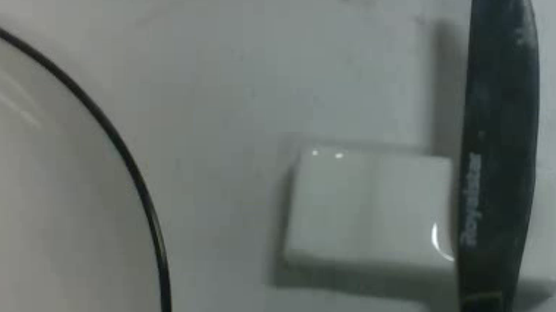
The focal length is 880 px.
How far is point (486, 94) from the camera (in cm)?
22.1
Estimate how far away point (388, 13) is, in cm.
24.8
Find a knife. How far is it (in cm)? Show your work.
Pixel: (499, 114)
Edges: (459, 229), (526, 234)
Size in the image = √((526 − 459)² + (234 − 229)²) = 67 px
Physical size ≈ 1.6 cm
Depth = focal length × physical size / size in the image = 880 × 1.6 / 67 = 21.0 cm
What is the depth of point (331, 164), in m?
0.226
